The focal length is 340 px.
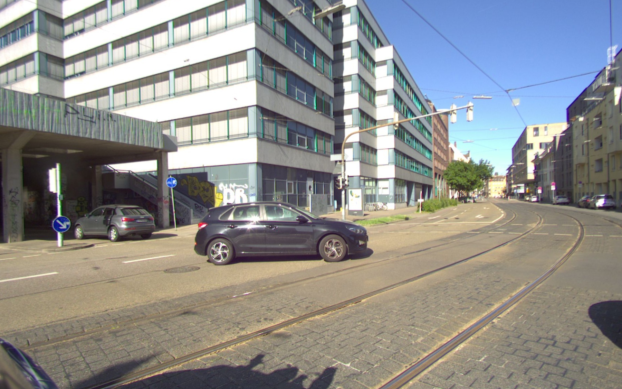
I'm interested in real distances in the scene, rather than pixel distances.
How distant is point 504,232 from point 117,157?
22842mm

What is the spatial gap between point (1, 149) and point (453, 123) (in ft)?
68.5

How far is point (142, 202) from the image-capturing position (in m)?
28.0

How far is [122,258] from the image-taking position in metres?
10.3

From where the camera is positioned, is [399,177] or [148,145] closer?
[148,145]

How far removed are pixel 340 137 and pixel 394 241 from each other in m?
28.7

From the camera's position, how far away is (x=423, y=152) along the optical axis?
225ft

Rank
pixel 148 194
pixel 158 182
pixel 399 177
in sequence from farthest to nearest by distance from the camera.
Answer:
pixel 399 177 > pixel 158 182 > pixel 148 194

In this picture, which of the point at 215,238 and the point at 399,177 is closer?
the point at 215,238

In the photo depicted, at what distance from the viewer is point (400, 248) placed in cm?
1020

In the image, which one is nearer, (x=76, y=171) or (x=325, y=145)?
(x=76, y=171)

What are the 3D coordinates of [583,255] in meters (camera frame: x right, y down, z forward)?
(6.61, 1.44, 8.55)

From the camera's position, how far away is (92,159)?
23.7m

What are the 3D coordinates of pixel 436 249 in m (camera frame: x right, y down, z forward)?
(3.51, 1.50, 9.74)

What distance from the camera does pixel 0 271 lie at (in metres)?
8.41

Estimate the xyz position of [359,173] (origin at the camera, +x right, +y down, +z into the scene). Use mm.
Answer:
(5487, -2300, 39105)

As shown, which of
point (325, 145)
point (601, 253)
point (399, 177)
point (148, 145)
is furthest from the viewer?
point (399, 177)

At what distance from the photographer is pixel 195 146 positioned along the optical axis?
2554 cm

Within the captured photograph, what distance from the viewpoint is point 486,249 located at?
32.0 ft

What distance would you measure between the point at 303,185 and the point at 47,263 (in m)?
20.8

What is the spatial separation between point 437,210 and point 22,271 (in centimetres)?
4333

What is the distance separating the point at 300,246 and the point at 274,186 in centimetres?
1750

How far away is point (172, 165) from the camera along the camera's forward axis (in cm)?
2640
